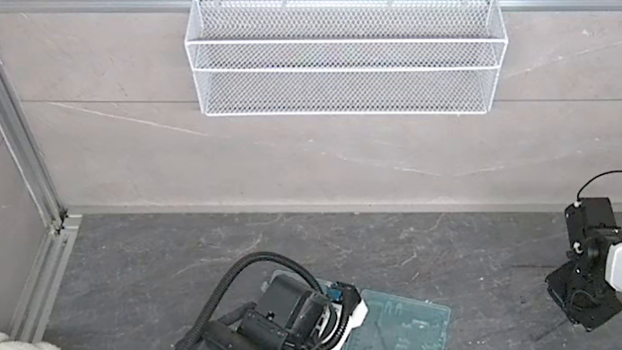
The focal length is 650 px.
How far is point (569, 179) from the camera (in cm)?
122.2
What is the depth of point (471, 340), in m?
1.053
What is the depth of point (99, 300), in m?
1.112
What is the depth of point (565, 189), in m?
1.246
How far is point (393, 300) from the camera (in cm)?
109.6
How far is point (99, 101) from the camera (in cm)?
108.6
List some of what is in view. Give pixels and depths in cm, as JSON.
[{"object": "white wire mesh basket", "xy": [422, 63], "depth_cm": 90.0}]
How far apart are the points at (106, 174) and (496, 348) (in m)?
0.765
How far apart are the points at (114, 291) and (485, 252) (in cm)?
65.4
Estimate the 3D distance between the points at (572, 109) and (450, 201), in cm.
28.0
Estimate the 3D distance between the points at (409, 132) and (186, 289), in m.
0.469
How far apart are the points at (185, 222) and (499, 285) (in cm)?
58.1
